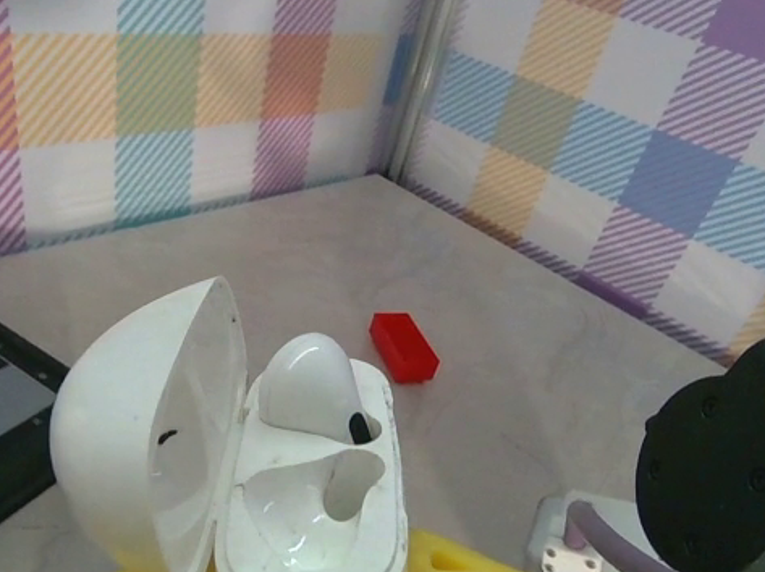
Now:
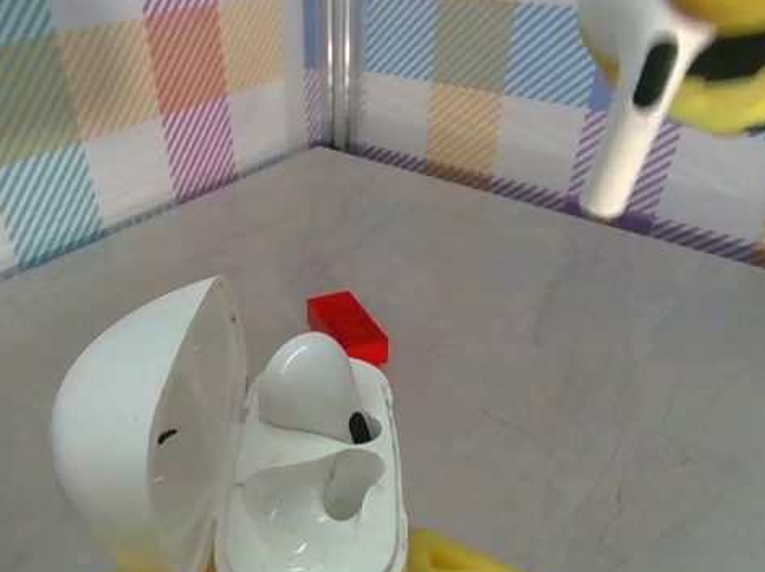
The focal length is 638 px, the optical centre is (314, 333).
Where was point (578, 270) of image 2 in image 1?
[586, 338]
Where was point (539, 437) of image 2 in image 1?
[544, 464]
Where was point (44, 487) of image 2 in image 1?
hidden
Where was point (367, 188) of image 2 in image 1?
[418, 224]
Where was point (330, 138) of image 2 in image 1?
[386, 168]
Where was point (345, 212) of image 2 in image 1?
[398, 241]
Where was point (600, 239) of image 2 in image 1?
[606, 316]
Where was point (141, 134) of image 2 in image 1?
[241, 132]
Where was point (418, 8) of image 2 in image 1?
[493, 80]
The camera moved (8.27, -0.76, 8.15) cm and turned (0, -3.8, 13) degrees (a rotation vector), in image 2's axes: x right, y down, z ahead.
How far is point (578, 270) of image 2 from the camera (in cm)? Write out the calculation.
Same point in image 1: (586, 338)
Lens distortion: small
With the camera's turn undone = (586, 338) rotated by (0, 3.8, -13) degrees = (631, 270)
Parallax in x = 631 − 578 = 53 px
Pixels from centre = 631 − 314 = 317 px
Depth = (focal length × move right − pixels from centre × move ahead) ÷ parallax = (638 × 8.27 − 317 × 8.15) ÷ 53 = (5276.26 − 2583.55) ÷ 53 = 2692.71 ÷ 53 = 50.8 cm
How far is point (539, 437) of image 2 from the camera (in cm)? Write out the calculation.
Same point in image 1: (544, 464)
Lens distortion: small
With the camera's turn undone = (544, 464) rotated by (0, 3.8, -13) degrees = (617, 406)
Parallax in x = 617 − 539 = 78 px
Pixels from centre = 617 − 314 = 303 px
Depth = (focal length × move right − pixels from centre × move ahead) ÷ parallax = (638 × 8.27 − 303 × 8.15) ÷ 78 = (5276.26 − 2469.45) ÷ 78 = 2806.81 ÷ 78 = 36.0 cm
